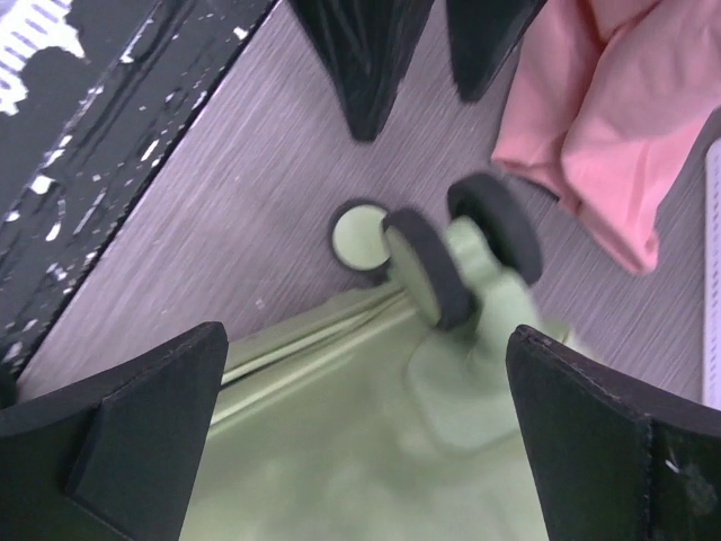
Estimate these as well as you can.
Weighing the spot at 85,160 against the spot at 708,300 for camera distance, the nearer is the spot at 85,160.
From the lens, the spot at 161,443 is about 107 mm away.
Of the pair the spot at 451,160 and the spot at 656,73, the one farther out is the spot at 451,160.
The picture puts the spot at 215,145 at a depth of 367 mm.
The distance between the lens and the spot at 611,322 is 455 mm.
